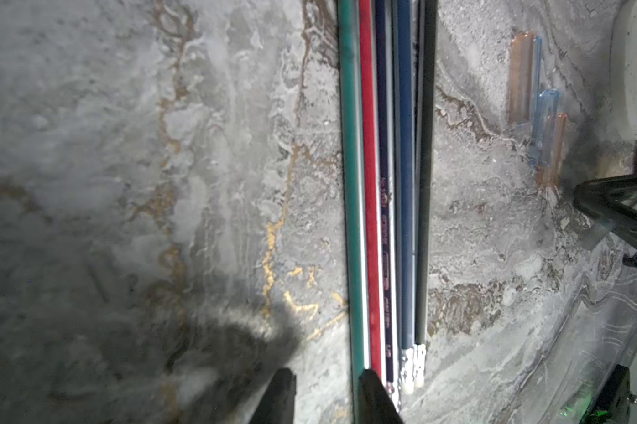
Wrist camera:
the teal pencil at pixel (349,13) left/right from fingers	7 mm right
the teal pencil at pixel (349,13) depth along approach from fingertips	65 mm
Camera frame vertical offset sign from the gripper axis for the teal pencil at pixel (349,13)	Up
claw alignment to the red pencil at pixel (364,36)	13 mm right, 93 mm up
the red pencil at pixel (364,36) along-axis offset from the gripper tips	65 mm
